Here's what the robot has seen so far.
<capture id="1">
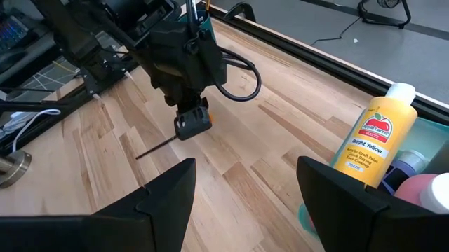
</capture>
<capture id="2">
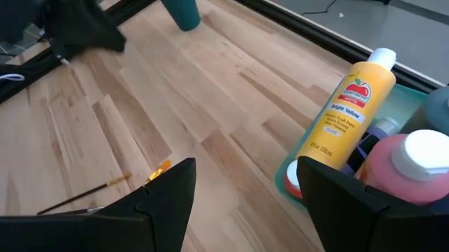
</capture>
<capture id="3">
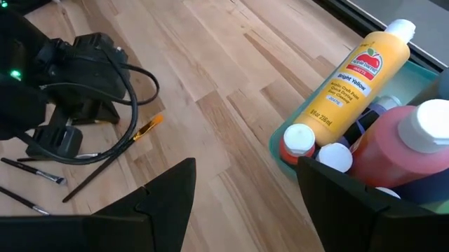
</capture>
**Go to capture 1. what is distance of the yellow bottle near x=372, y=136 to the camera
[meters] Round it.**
0.24 m

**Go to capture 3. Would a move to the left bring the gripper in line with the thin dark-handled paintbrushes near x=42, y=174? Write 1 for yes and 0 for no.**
1

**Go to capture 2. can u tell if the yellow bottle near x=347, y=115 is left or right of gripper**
Right

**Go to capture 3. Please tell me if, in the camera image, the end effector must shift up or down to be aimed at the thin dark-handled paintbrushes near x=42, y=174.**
Down

